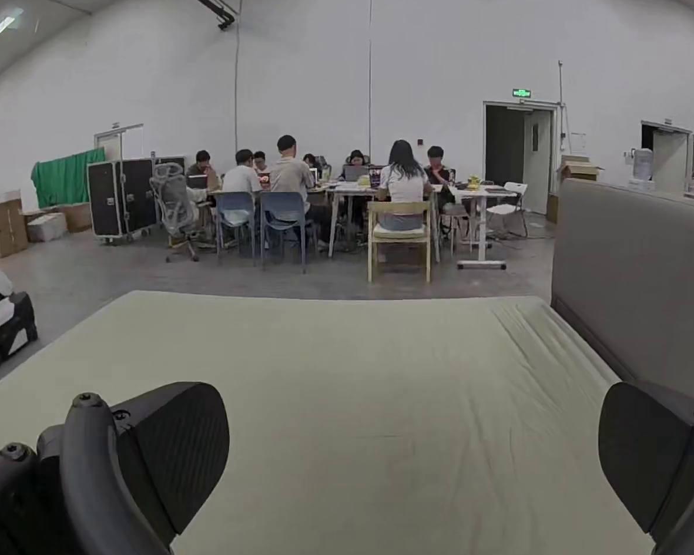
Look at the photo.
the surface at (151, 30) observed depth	5.226 m
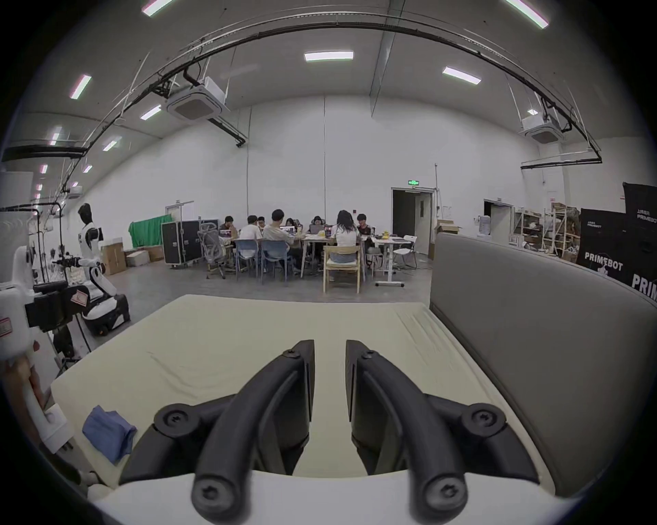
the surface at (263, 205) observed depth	5.854 m
